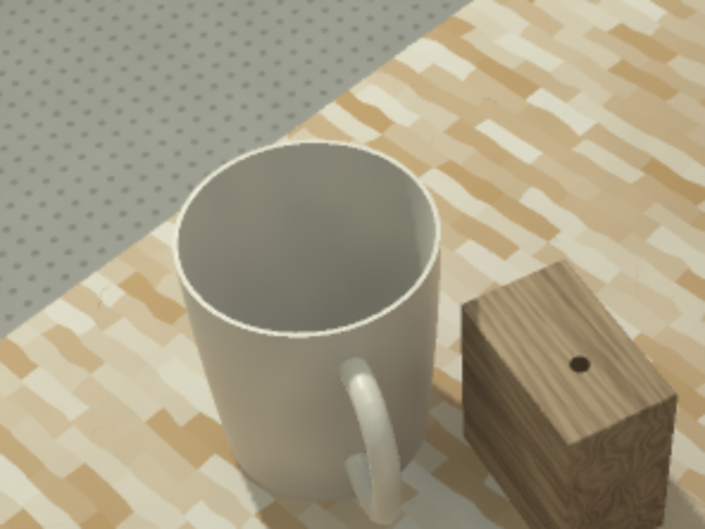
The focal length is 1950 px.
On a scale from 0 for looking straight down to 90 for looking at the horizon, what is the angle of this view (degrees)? Approximately 42 deg
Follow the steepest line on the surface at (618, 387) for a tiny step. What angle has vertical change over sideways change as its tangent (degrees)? Approximately 0 deg
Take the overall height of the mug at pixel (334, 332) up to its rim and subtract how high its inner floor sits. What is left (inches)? Approximately 4 in
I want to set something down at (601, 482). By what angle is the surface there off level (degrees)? Approximately 90 deg
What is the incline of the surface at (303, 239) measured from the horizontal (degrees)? Approximately 86 deg
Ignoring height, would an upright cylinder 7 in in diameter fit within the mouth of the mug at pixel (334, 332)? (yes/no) No
